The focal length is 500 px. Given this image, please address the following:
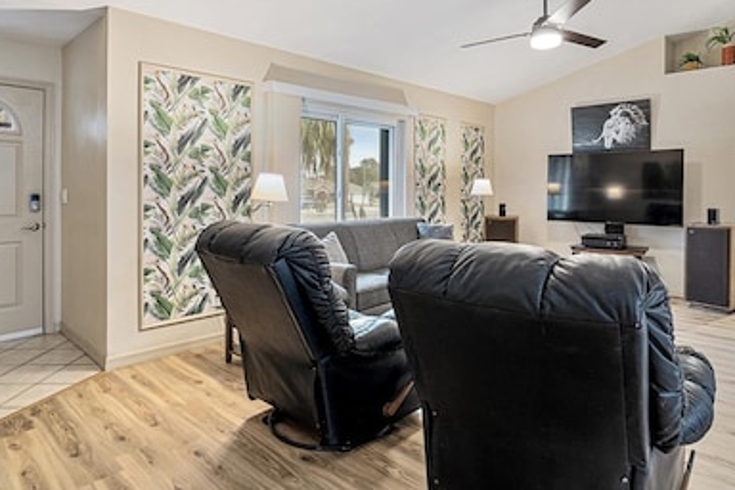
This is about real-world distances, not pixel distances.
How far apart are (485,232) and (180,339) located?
456 cm

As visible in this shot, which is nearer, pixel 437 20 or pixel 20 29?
pixel 20 29

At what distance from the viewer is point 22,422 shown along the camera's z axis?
112 inches

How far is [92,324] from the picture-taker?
380 centimetres

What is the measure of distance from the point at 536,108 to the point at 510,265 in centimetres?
603

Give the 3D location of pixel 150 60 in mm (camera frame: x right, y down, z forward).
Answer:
(-1592, -1367, 3574)

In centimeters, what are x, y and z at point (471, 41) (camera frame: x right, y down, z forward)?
(108, -212, 497)

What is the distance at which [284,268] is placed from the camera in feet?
7.00

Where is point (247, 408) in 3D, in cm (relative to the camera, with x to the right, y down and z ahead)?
(-68, 91, 298)

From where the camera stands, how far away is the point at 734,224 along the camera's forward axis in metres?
5.31

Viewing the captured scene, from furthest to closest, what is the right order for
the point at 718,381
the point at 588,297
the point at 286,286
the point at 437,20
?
1. the point at 437,20
2. the point at 718,381
3. the point at 286,286
4. the point at 588,297

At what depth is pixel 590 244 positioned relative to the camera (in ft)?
19.8

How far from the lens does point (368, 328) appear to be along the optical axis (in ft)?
8.23

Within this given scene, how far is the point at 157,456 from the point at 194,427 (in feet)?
0.97

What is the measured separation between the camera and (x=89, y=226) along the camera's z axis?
12.5 feet

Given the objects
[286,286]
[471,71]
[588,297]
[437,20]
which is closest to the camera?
[588,297]

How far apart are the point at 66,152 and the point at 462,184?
4.58 meters

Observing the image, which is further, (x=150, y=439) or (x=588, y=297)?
(x=150, y=439)

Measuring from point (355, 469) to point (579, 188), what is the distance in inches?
199

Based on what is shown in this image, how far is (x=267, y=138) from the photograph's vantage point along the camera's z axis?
14.4ft

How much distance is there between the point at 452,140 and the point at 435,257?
17.0ft

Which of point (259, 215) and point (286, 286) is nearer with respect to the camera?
point (286, 286)

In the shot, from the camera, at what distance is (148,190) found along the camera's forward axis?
12.1 feet
